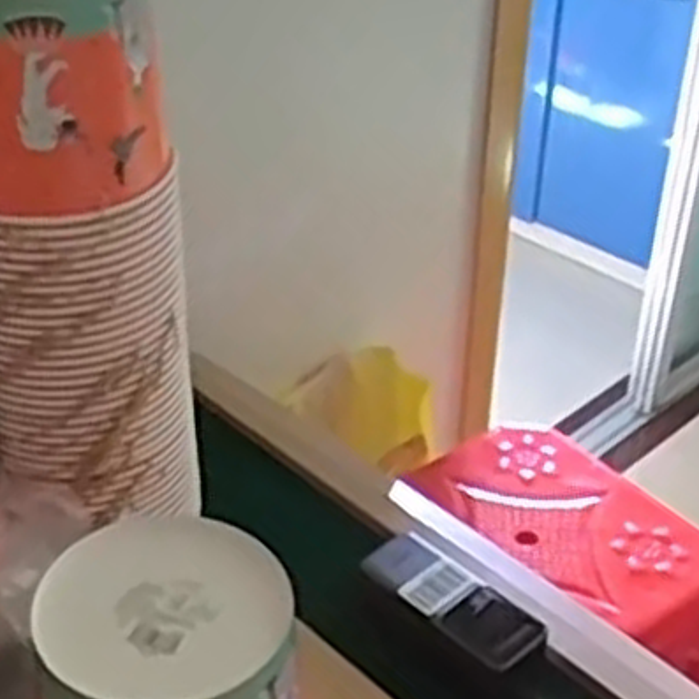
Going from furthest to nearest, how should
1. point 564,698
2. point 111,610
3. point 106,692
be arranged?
1. point 564,698
2. point 111,610
3. point 106,692

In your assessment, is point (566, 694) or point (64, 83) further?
point (566, 694)

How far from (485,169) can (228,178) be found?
12.68 inches

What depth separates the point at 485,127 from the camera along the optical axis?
59.89 inches

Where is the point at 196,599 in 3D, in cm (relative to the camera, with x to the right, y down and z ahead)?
(-7.8, 12.7, 61.9)

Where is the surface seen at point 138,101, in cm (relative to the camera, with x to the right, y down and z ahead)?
(-12.5, -14.7, 72.6)

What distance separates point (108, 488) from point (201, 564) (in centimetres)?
22.8

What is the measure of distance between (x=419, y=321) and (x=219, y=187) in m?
0.314

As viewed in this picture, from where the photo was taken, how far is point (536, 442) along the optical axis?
1.304 metres

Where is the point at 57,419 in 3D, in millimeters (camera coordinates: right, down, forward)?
(-194, 47, 804)

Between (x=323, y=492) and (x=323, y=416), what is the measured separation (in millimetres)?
478

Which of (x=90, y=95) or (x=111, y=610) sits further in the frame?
(x=90, y=95)

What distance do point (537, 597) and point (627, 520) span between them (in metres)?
0.341

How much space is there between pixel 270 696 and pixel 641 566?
0.654 metres

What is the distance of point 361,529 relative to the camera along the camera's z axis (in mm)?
944

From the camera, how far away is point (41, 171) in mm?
711

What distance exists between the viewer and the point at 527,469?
1.278 meters

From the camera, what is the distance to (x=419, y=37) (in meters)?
1.486

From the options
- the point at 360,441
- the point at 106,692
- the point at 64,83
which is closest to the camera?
the point at 106,692

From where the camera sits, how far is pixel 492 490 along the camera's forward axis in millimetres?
1242

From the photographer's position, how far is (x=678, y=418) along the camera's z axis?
2.416 m

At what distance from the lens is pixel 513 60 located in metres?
1.506

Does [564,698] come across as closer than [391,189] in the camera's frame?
Yes
